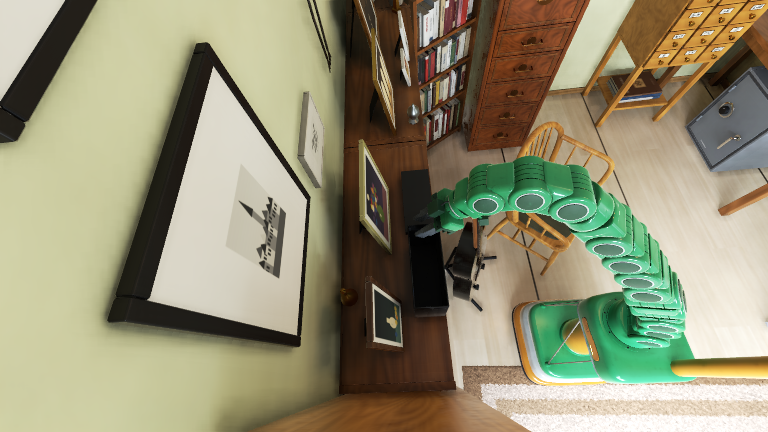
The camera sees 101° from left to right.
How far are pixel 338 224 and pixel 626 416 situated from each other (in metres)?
1.963

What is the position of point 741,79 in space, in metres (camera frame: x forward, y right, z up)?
(2.015, 2.275, 0.869)

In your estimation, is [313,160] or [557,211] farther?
[313,160]

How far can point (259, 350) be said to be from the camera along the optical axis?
44.0cm

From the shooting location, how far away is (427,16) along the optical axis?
5.213 feet

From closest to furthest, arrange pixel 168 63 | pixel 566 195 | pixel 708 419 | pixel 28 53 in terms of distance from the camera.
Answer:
1. pixel 28 53
2. pixel 168 63
3. pixel 566 195
4. pixel 708 419

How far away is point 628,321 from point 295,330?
114.0 cm

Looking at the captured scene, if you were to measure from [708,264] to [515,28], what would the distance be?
1.924m

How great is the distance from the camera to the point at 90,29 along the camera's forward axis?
23.4cm

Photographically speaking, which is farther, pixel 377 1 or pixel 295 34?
pixel 377 1

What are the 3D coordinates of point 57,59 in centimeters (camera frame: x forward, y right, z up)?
(19.4, -20.1, 9.6)

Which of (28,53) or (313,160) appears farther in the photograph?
(313,160)

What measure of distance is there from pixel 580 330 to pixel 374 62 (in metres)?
1.445

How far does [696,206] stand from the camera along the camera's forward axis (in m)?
2.181

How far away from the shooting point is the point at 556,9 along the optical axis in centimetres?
155.4

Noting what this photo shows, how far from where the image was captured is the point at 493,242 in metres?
2.230

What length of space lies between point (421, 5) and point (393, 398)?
1.741 meters

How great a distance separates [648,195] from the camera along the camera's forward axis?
2.252 meters

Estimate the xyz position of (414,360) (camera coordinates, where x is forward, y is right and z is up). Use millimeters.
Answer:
(829, 80, -379)

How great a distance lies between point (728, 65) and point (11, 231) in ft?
12.518

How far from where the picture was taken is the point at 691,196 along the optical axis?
2.215 meters

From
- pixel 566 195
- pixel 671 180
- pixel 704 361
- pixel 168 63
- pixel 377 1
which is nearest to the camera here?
pixel 168 63

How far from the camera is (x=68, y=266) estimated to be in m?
0.206
